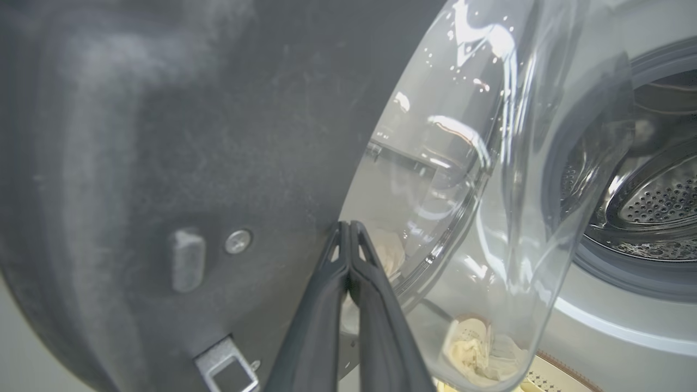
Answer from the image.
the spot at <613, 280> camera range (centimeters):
35.9
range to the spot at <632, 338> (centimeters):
35.4
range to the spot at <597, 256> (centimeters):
36.6
